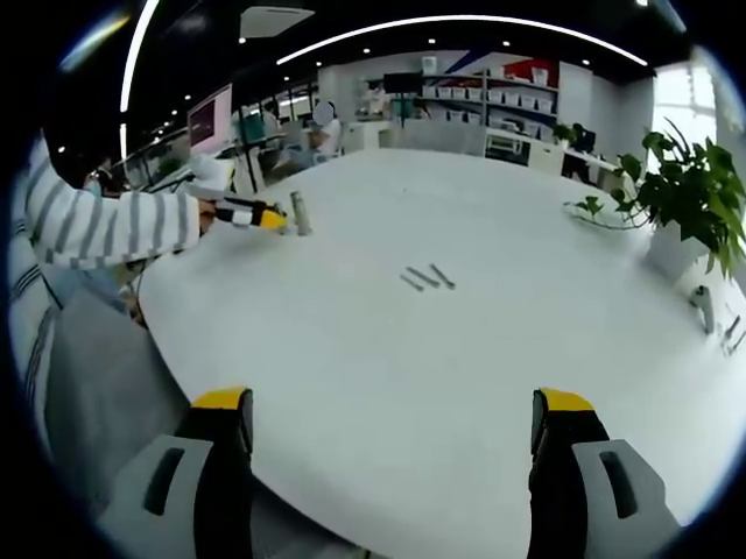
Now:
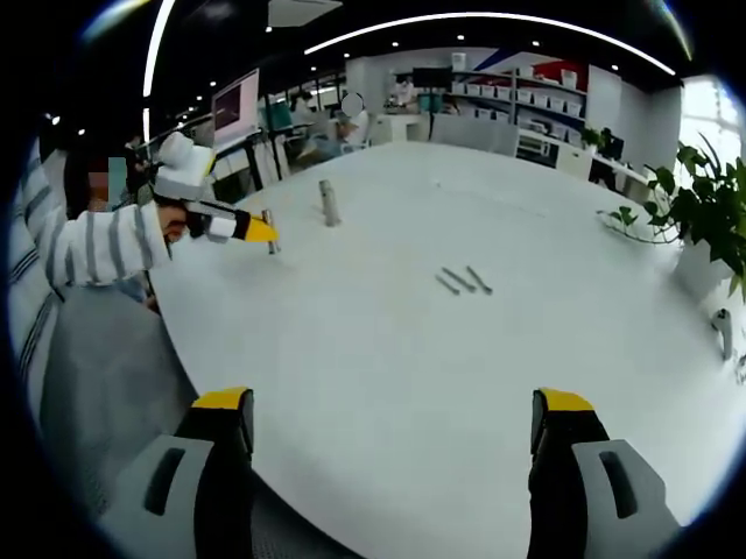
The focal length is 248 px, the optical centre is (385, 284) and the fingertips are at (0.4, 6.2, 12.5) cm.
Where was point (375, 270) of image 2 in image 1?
[346, 274]
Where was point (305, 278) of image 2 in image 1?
[282, 286]
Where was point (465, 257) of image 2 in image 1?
[431, 256]
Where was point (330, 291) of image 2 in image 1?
[304, 295]
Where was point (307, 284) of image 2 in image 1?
[283, 290]
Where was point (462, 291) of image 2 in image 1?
[426, 288]
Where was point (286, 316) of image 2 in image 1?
[265, 319]
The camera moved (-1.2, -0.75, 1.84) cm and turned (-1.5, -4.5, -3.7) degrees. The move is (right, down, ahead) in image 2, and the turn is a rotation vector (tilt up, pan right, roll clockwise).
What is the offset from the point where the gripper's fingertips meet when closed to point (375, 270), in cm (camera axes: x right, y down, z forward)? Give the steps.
Same point in image 1: (346, 274)
Lens distortion: small
Corrected for the turn = (346, 274) rotated by (1.5, 4.5, 3.7) degrees = (367, 266)
Shift in x = 367 - 375 = -8 px, too small to triangulate
Estimated depth ≈ 30.8 cm
Right of the camera = (x - centre x) × depth / focal length = (375 - 385) × 30.8 / 248 = -1.2 cm
Down from the camera = (y - centre y) × depth / focal length = (270 - 284) × 30.8 / 248 = -1.7 cm
Offset = (right, down, depth) - fingertips = (-1.2, -1.7, 30.8) - (0.4, 6.2, 12.5) = (-1.6, -7.9, 18.3) cm
Between the fingers? no
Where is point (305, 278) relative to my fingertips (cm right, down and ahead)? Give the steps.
Same point in image 1: (282, 286)
Lens distortion: small
Corrected for the turn = (282, 286) rotated by (1.5, 4.5, 3.7) degrees = (304, 274)
Shift in y = 274 - 278 = -4 px, too small to triangulate
Estimated depth ≈ 30.5 cm
Right of the camera ≈ -10.2 cm
Down from the camera ≈ -0.7 cm
Offset = (right, down, depth) - fingertips = (-10.2, -0.7, 30.5) - (0.4, 6.2, 12.5) = (-10.6, -6.9, 18.0) cm
Between the fingers? no
